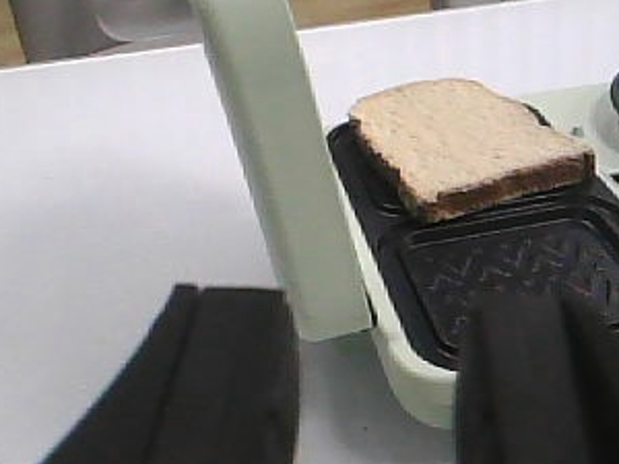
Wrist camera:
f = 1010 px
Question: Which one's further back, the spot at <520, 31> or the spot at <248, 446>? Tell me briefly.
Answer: The spot at <520, 31> lies farther out.

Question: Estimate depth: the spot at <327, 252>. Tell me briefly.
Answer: About 0.377 m.

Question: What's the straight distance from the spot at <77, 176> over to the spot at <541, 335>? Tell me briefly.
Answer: About 0.655 m, straight-line.

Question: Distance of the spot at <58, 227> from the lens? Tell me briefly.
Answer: I'd estimate 0.671 m.

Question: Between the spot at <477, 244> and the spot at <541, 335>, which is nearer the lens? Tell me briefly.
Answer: It's the spot at <541, 335>.

